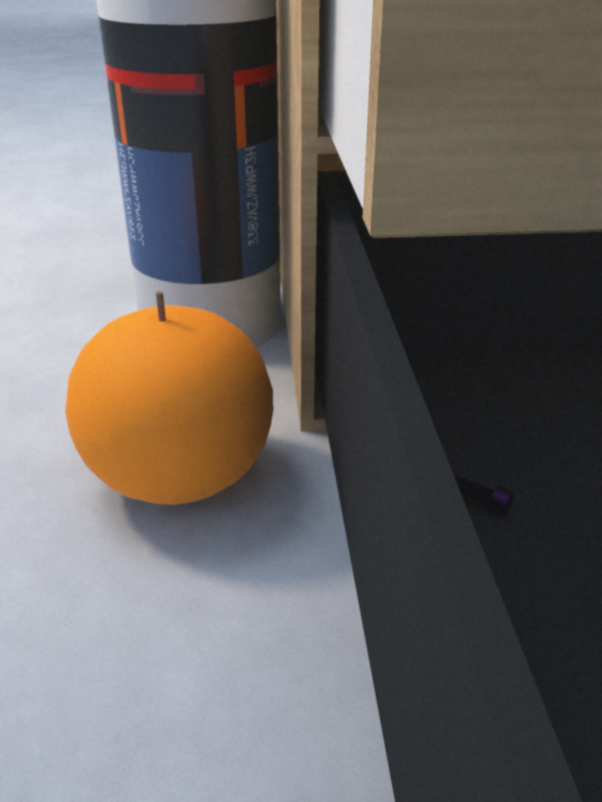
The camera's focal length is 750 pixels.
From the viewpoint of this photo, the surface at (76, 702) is 211 mm away.
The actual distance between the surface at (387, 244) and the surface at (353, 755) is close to 210 mm.
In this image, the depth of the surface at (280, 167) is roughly 402 mm.
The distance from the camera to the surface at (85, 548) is 262 mm.
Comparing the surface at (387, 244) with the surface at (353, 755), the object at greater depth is the surface at (387, 244).
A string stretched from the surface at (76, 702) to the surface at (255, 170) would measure 230 mm.
